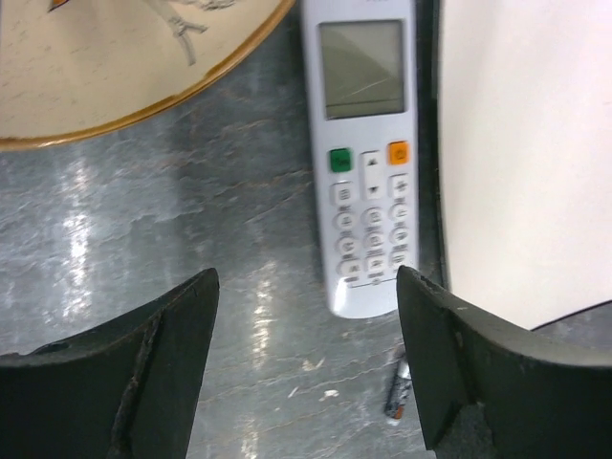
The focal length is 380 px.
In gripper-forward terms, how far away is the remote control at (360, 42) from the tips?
Around 2.7 inches to go.
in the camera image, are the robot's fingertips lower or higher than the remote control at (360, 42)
In the camera image, the robot's fingertips appear lower than the remote control at (360, 42).
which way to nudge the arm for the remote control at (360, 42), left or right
From what I can see, right.
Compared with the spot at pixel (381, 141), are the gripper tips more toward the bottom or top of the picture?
The gripper tips are nearer the bottom of the picture than the spot at pixel (381, 141).
